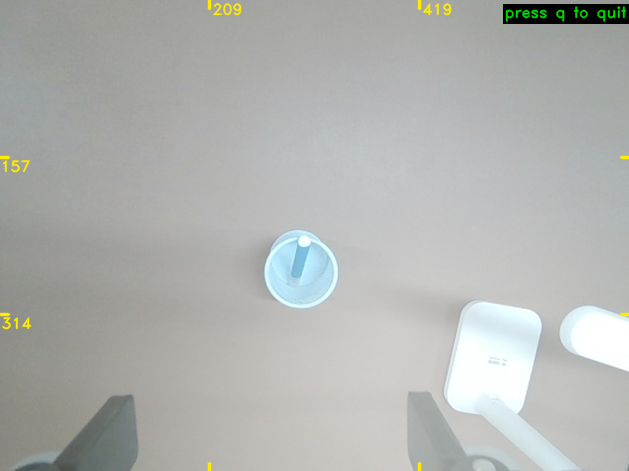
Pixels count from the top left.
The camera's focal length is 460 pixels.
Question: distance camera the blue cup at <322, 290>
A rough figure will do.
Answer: Measured from the camera, the blue cup at <322, 290> is 58cm away.

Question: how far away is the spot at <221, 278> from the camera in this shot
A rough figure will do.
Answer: The range from the camera to the spot at <221, 278> is 65cm.

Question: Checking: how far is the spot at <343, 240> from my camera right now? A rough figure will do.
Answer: In camera coordinates, the spot at <343, 240> has a depth of 66cm.

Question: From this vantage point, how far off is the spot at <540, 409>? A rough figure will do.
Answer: Along the camera's viewing axis, the spot at <540, 409> is 71cm out.

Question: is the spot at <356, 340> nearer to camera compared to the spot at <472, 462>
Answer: No.

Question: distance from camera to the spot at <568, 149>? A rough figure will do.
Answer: The z-distance from the camera to the spot at <568, 149> is 67cm.

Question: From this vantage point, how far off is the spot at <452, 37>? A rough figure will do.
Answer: Seen from the camera, the spot at <452, 37> lies at a depth of 64cm.

